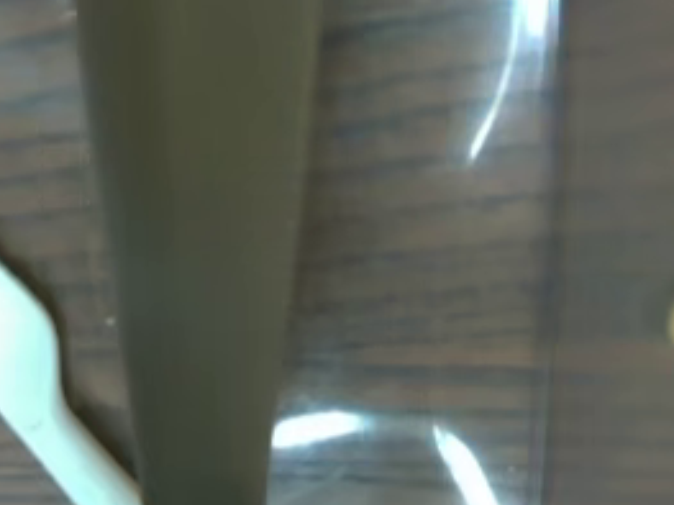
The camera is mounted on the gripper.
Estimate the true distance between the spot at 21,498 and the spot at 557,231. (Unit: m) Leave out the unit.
0.122
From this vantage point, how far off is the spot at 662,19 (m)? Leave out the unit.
0.153
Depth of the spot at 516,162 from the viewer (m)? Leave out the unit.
0.158
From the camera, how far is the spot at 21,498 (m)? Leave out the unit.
0.170
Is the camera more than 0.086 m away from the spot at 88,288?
Yes
